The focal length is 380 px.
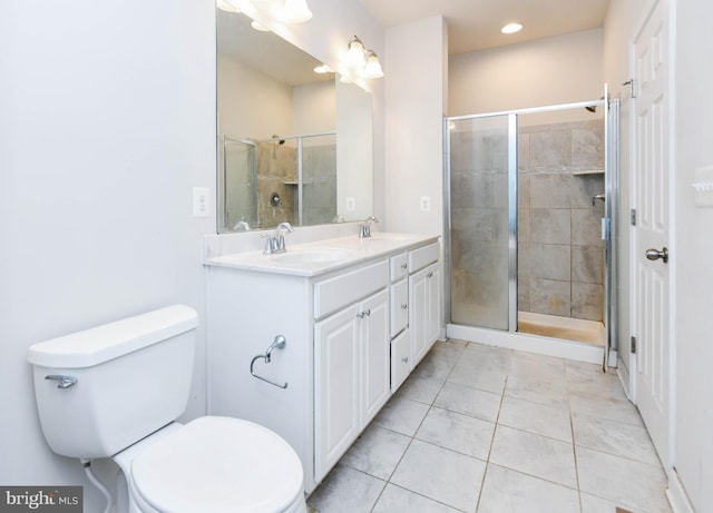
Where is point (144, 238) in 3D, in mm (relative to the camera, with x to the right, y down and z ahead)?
(-711, -60, 1277)

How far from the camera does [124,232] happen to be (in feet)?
4.00

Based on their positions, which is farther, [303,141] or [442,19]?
[442,19]

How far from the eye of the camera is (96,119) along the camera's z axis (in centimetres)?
113

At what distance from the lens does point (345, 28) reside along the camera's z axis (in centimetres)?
245

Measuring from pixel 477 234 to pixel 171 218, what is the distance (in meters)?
2.24

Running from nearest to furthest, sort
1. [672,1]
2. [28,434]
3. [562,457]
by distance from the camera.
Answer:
[28,434] < [672,1] < [562,457]

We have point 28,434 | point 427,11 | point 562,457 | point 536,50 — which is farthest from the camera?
point 536,50

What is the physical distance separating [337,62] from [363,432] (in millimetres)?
2105

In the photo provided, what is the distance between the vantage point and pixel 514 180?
2.77m

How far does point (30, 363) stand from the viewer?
0.99 m

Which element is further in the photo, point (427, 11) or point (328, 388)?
point (427, 11)

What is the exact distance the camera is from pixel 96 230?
3.76ft

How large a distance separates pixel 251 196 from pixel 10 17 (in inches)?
36.8

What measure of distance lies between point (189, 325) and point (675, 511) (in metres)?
1.72

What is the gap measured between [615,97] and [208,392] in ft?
9.45

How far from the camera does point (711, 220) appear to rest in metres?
1.05

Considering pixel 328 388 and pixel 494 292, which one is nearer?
pixel 328 388

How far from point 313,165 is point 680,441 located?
1976 millimetres

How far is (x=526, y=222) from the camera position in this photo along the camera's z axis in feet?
11.2

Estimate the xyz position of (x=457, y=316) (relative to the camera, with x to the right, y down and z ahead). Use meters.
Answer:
(0.81, 0.48, 3.05)

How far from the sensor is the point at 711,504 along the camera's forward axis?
1.04 meters

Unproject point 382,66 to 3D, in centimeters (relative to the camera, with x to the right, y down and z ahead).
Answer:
(20, -148, 296)
